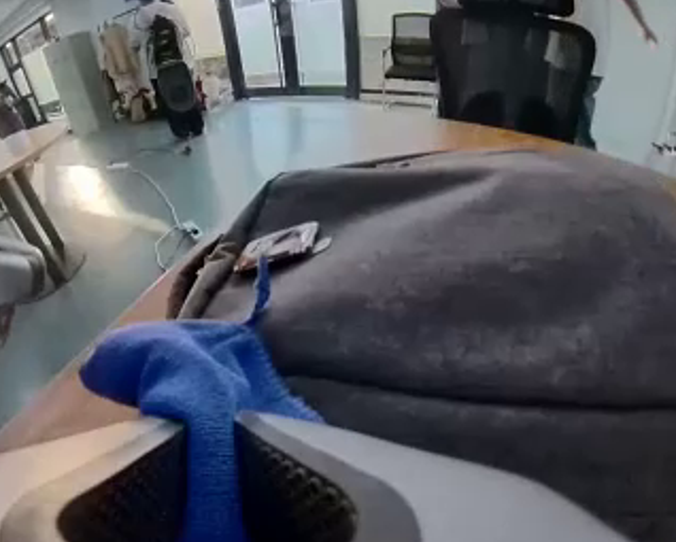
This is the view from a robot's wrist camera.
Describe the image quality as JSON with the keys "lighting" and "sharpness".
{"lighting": "bright indoor light with a glare on the floor", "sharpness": "somewhat soft and blurry"}
For the surface at (341,22) and the surface at (475,230), whose distance to the camera is larger?
the surface at (341,22)
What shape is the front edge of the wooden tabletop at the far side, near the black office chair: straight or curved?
It looks curved
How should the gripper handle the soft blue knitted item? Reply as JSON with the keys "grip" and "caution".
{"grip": "pinch a fold of the fabric firmly between the jaws", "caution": "lift slowly so it does not slip or snag on anything nearby"}
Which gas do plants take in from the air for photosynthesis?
Carbon dioxide
Guess how far the cloth at (198,400) is from the lens. Give it in cm.
9.5 cm
